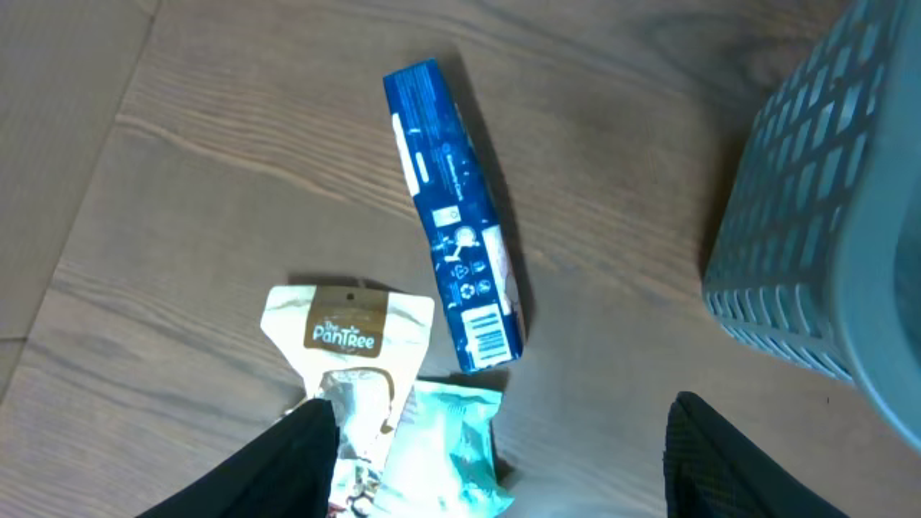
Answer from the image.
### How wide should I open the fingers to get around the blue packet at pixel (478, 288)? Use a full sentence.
In reality, the blue packet at pixel (478, 288) is 6.1 centimetres wide.

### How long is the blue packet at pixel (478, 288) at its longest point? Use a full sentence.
End to end, the blue packet at pixel (478, 288) spans about 26.2 centimetres.

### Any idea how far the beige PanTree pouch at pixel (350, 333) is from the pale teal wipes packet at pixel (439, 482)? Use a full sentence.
distance from the beige PanTree pouch at pixel (350, 333) to the pale teal wipes packet at pixel (439, 482) is roughly 15.2 centimetres

